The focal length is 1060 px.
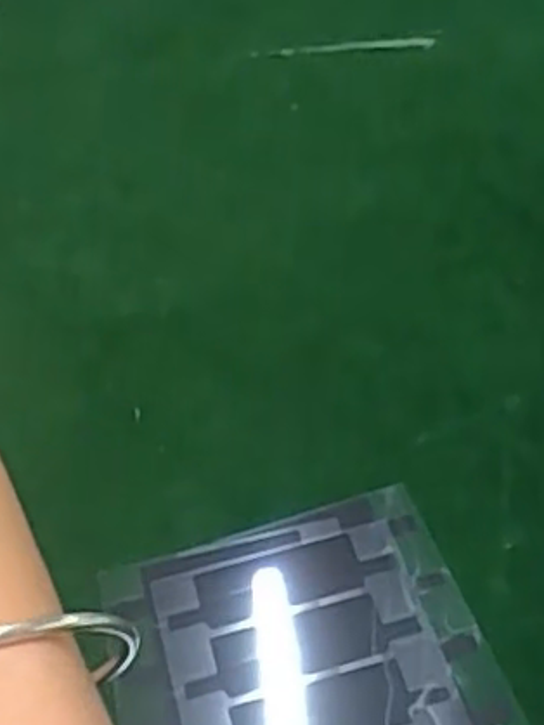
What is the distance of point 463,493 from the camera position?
33.6 centimetres

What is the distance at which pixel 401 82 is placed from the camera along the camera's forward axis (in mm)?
507

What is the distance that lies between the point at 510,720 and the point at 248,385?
0.500 feet

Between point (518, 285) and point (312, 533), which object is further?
point (518, 285)

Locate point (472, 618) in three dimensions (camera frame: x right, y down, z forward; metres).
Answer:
(0.059, 0.075, 0.305)

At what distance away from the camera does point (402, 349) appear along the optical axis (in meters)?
0.38

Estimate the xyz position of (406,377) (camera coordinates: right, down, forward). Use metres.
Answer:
(0.047, 0.005, 0.369)

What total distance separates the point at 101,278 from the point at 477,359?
0.15m

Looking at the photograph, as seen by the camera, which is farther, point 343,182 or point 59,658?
point 343,182

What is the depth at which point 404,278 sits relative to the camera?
40.8cm

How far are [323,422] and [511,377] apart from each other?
68 millimetres

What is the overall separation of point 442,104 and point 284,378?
168 millimetres

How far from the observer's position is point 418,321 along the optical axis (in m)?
0.39

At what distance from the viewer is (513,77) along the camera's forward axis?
18.89 inches

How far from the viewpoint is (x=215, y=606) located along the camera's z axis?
1.022 ft

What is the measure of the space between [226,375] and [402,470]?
0.261ft

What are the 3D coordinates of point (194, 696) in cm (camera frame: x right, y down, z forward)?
(-2.2, 9.3, 29.3)

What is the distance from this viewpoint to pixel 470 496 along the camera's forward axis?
33.5cm

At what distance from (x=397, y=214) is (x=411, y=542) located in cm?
16.0

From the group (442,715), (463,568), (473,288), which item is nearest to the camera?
(442,715)

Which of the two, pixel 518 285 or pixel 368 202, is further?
pixel 368 202

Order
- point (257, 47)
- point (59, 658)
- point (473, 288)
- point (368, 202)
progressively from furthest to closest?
1. point (257, 47)
2. point (368, 202)
3. point (473, 288)
4. point (59, 658)

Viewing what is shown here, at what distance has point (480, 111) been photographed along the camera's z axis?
46.7 centimetres
